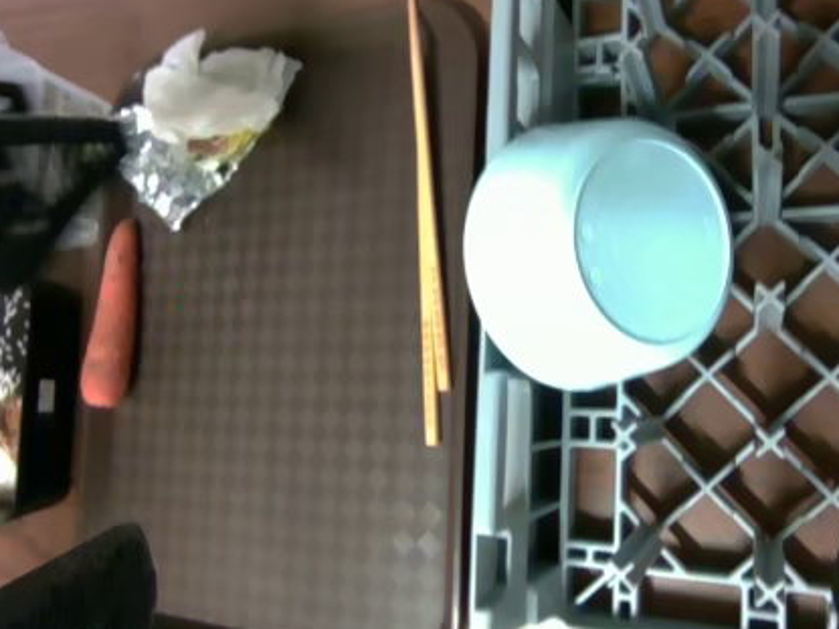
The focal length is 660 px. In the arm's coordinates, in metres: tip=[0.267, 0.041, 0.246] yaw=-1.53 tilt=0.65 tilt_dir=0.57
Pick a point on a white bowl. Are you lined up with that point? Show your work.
White bowl: at (599, 235)
Spot straight below the gripper: (681, 466)
Offset right in the picture ≈ -0.015 m
Offset up in the picture ≈ 0.089 m
Picture right, in the arm's axes = (cos(yaw), sin(yaw)) = (cos(-1.53), sin(-1.53)) = (0.041, -0.999)
Picture up, in the arm's axes = (-sin(yaw), cos(yaw)) = (0.999, 0.041)
Move = offset right × picture right + offset up × picture up = -0.015 × (0.041, -0.999) + 0.089 × (0.999, 0.041) = (0.088, 0.019) m
Goal = tip + move = (0.267, 0.041) + (0.088, 0.019) = (0.355, 0.060) m
Length of the move = √(0.088² + 0.019²) = 0.090 m
Lined up (within 0.02 m)? 0.090 ≥ 0.02, so no
